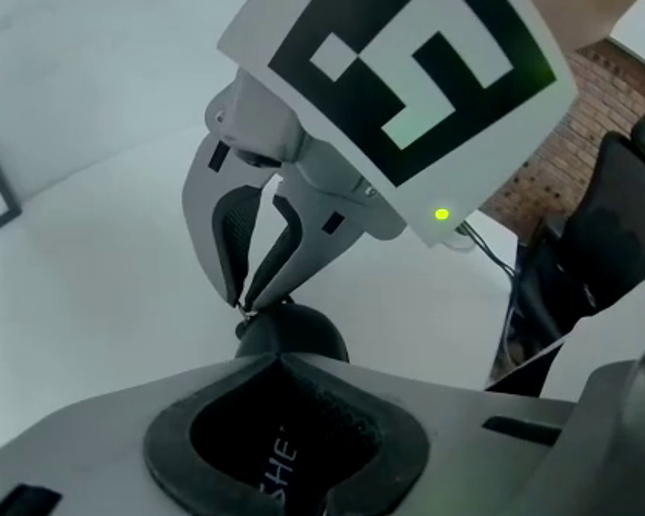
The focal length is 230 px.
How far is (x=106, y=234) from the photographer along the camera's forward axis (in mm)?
192

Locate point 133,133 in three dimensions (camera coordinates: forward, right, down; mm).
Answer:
(292, -329, -224)

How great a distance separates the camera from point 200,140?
1.121 ft

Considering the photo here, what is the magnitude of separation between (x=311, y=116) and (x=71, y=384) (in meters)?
0.239

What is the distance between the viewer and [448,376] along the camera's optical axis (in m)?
0.195

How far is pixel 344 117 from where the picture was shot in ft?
0.230

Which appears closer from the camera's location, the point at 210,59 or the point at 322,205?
the point at 322,205

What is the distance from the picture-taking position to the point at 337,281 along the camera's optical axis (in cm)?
22.3

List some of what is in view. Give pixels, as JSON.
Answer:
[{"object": "glasses case", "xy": [294, 335]}]

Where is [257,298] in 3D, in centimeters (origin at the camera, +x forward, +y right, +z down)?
(14.7, -4.1, 2.7)

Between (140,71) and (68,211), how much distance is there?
0.869 ft

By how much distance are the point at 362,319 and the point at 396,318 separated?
33 millimetres

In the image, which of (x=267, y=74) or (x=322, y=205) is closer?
(x=267, y=74)

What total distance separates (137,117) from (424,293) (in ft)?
1.671

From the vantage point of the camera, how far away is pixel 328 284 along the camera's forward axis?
219 mm

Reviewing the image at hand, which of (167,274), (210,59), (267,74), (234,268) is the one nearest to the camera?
(267,74)

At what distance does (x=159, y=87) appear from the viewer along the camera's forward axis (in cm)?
28.2

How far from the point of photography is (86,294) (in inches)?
5.83
